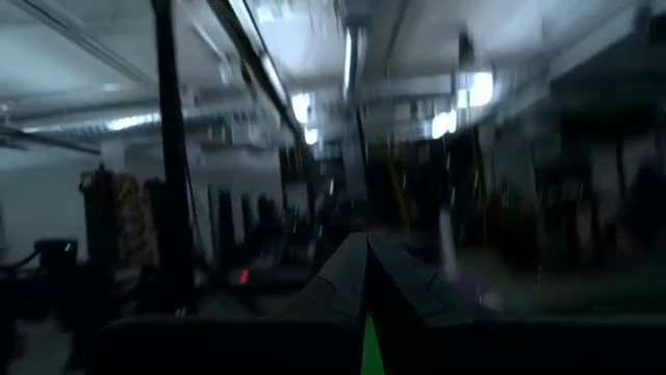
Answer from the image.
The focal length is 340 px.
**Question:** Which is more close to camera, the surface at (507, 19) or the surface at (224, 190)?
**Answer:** The surface at (507, 19).

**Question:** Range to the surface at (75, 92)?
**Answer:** 410 cm.

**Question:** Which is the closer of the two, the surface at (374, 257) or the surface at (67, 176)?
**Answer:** The surface at (374, 257).

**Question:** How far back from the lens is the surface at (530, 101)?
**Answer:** 458 cm.

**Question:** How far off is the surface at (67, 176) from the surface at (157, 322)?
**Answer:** 548 cm.

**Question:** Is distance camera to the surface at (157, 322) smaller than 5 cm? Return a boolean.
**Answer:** True

